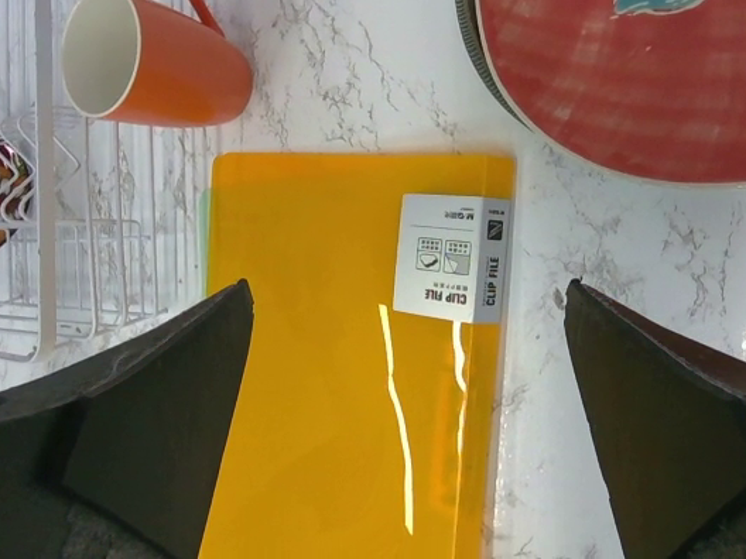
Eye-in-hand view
Distance the end effector must still advance to draw even with the shiny orange-yellow folder @ 348,376, in cm? Use a full sentence.
Answer:
Along where the gripper points, the separation between its tips and the shiny orange-yellow folder @ 348,376 is 7.4cm.
The gripper must shift which way to line up with the shiny orange-yellow folder @ 348,376, left or right? Use a full sentence.
Answer:
Relative to my fingers, the shiny orange-yellow folder @ 348,376 is on my left.
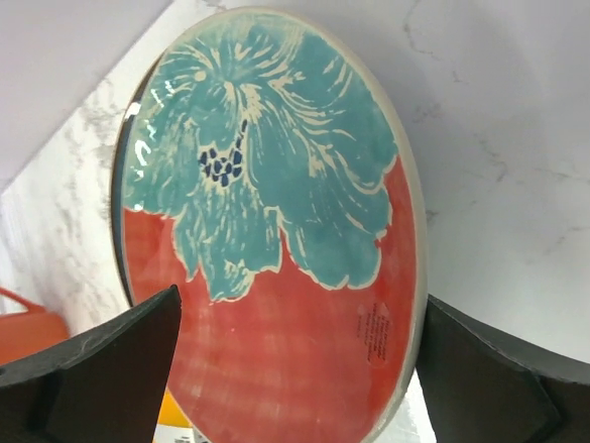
Distance the end effector must still advance to draw even with the teal flower @ 278,252, in cm? Use a full sentence.
Answer:
Along where the gripper points, the separation between its tips and the teal flower @ 278,252 is 4.1cm.
